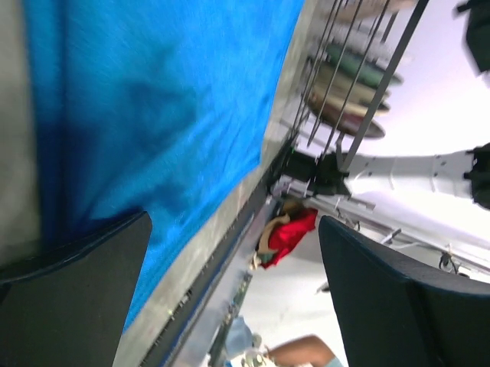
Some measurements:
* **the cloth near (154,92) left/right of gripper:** Left.
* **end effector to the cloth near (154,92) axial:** 22mm.
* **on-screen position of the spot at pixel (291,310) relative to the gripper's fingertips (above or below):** Below.
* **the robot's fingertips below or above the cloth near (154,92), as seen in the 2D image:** Below.
